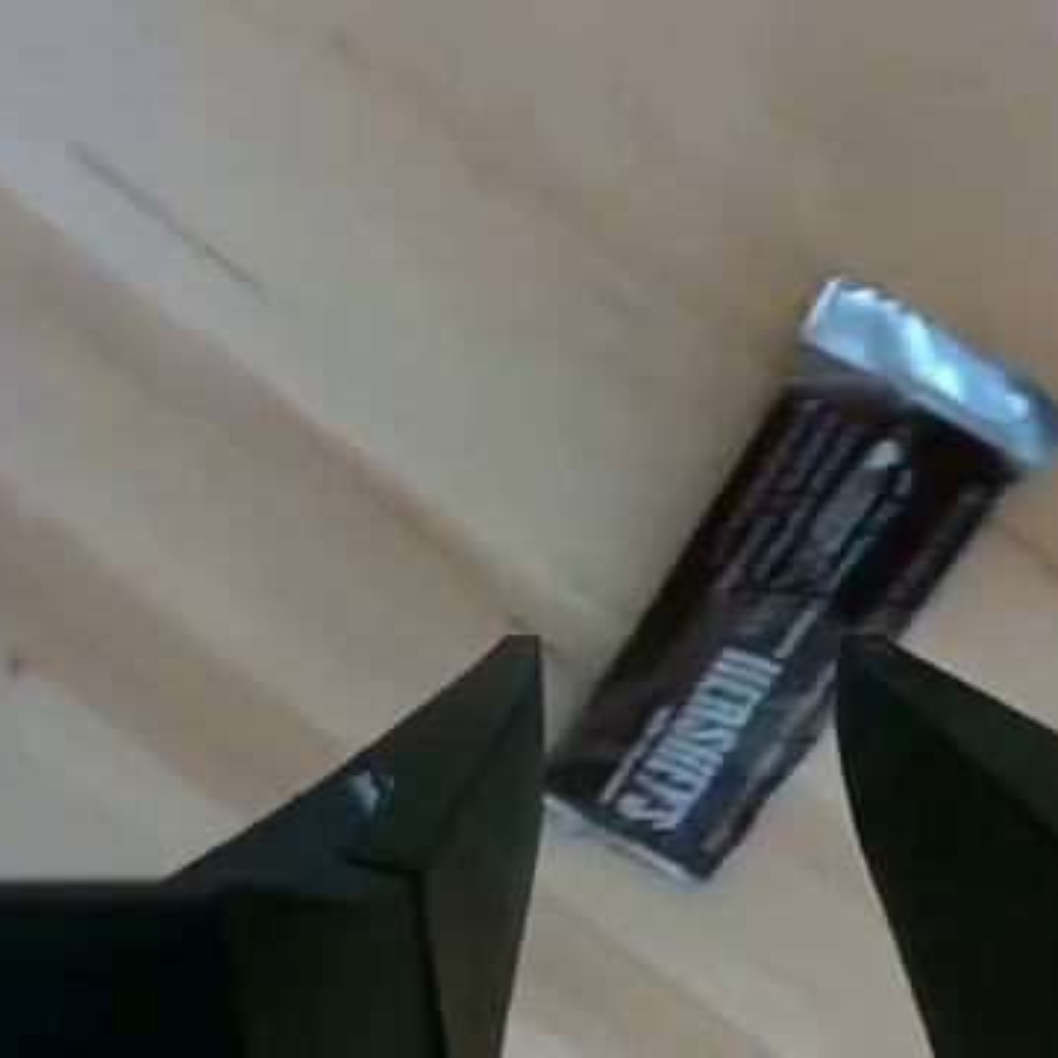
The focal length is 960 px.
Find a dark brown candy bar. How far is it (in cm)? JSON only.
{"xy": [906, 427], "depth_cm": 10.8}
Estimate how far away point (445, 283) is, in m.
0.124
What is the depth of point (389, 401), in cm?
13.2
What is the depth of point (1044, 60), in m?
0.100
